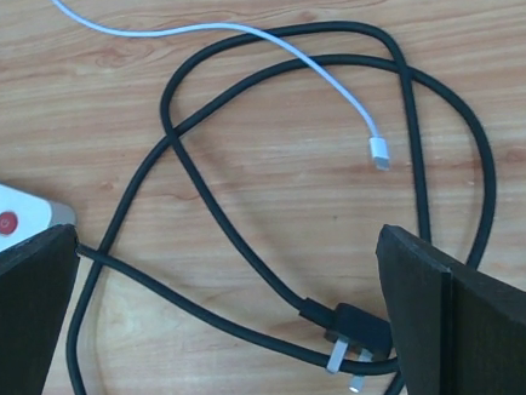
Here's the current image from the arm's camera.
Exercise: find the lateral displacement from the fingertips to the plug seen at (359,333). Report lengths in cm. 6.5 right
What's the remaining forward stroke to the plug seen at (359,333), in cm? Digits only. 3.0
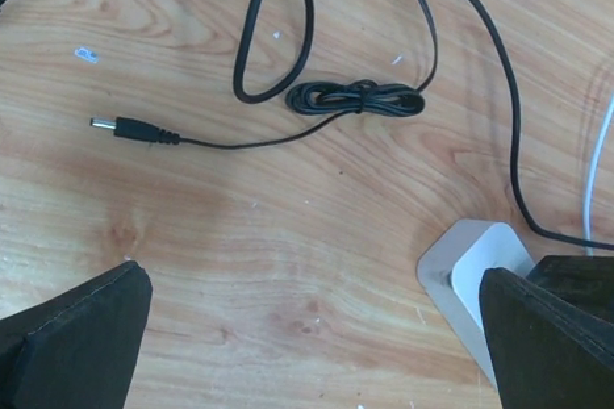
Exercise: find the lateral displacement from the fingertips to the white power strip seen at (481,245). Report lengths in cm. 7.7 right
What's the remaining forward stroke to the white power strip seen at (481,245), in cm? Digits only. 8.0
